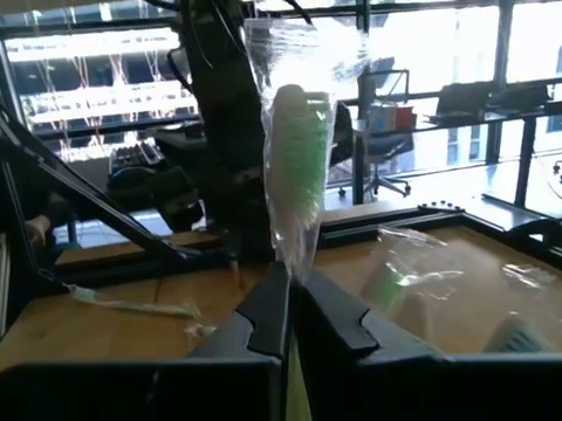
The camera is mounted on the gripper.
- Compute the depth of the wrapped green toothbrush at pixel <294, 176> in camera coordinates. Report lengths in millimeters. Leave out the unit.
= 100
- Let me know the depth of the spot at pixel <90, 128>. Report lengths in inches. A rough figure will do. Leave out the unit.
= 124
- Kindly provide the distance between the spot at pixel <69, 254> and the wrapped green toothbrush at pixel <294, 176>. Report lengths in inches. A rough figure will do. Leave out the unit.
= 26
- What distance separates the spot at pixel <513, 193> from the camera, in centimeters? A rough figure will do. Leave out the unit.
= 324
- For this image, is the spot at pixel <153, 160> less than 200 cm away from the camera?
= yes
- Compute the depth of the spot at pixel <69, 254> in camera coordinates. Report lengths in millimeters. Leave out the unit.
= 649
